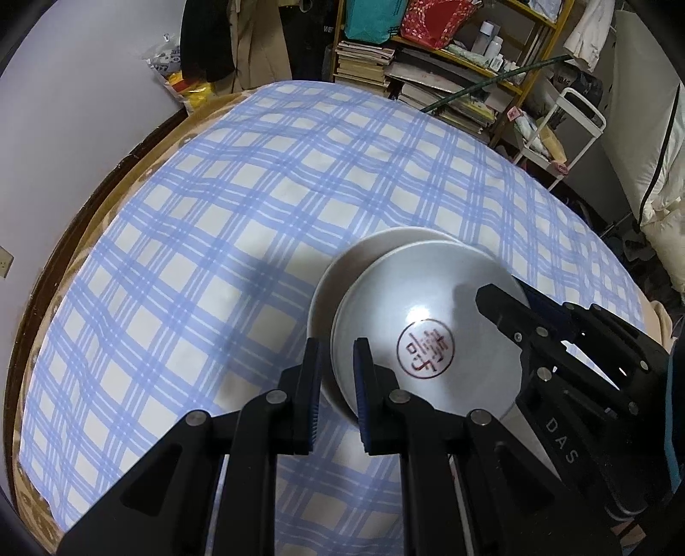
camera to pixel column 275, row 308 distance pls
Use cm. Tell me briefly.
Depth: 19.5 centimetres.
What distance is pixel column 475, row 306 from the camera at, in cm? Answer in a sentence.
Pixel column 475, row 306 sits about 14.3 centimetres away.
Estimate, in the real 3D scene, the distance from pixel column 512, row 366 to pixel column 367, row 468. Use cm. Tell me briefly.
Roughly 12.5 centimetres.
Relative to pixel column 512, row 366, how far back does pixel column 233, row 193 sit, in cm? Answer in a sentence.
Pixel column 233, row 193 sits 10.6 centimetres further back.
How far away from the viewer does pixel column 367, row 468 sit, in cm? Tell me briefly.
Around 15.9 centimetres.
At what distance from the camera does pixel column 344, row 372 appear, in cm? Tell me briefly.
Approximately 13.3 centimetres.
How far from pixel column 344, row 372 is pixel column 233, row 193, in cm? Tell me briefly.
19.6 centimetres
